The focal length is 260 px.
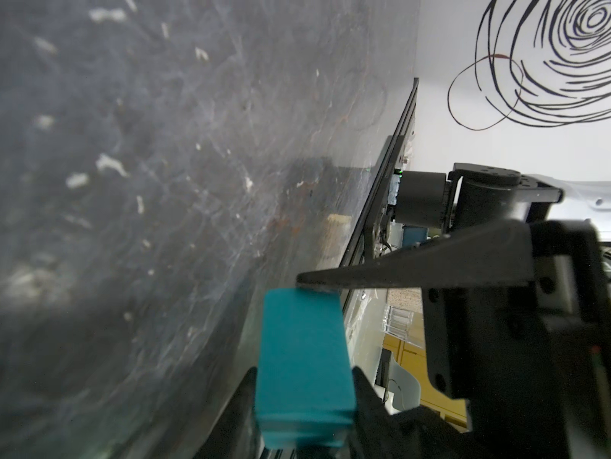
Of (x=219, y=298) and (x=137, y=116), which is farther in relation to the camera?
(x=219, y=298)

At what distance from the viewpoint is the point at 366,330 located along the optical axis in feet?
1.146

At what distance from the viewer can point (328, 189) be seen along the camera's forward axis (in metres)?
0.159

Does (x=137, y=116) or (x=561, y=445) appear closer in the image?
(x=137, y=116)

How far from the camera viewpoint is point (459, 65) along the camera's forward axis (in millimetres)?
473

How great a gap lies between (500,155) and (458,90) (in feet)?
0.526

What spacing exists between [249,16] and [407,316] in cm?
63.4

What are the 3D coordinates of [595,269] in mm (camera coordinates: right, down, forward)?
(96, 12, 86)

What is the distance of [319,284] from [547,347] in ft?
0.243

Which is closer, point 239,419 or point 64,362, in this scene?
point 64,362

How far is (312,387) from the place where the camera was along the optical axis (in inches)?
3.00

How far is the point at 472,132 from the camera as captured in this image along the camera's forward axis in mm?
534

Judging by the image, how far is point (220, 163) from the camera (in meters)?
0.075

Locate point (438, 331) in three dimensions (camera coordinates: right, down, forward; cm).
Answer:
(6.7, 4.8, 13.0)

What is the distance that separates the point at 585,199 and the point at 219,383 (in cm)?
33.3

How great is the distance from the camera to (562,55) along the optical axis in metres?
0.417

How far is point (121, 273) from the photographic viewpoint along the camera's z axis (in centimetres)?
5.4

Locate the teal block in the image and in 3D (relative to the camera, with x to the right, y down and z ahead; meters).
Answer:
(304,357), at (0.000, 0.039, 0.082)
